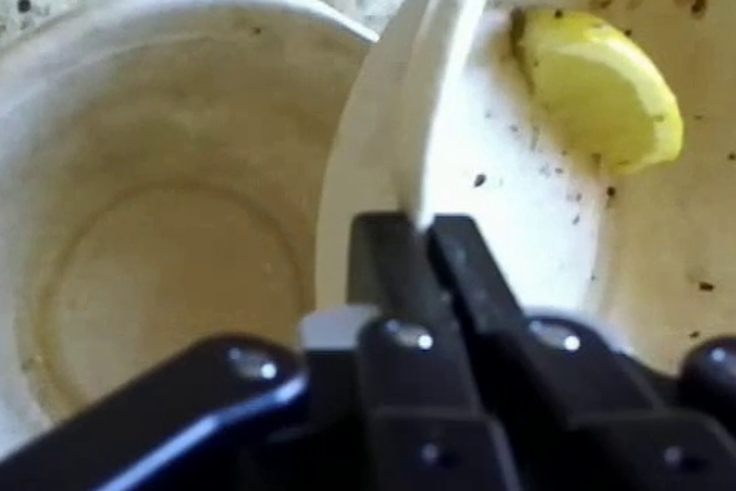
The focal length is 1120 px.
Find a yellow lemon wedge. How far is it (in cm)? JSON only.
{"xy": [603, 94], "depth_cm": 23.7}
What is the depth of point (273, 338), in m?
0.38
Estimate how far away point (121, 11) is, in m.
0.31
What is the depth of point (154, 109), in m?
0.34
